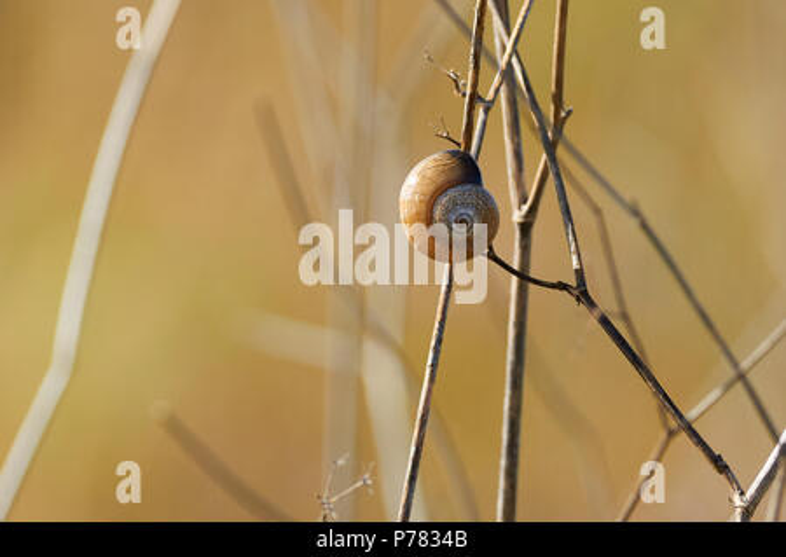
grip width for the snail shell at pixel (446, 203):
0.6 inches
